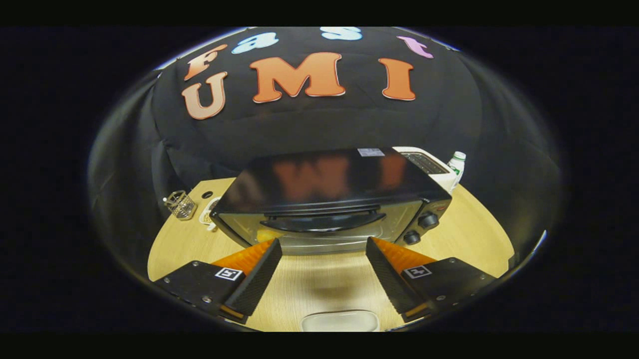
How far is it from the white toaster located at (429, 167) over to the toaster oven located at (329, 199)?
About 0.362m

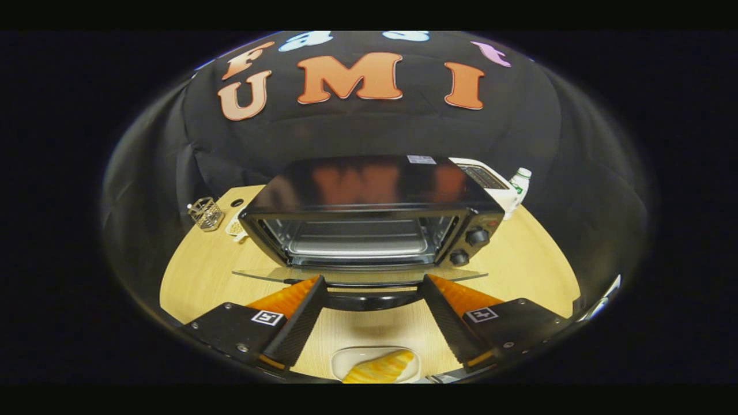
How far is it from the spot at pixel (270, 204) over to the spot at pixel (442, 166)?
About 0.329m

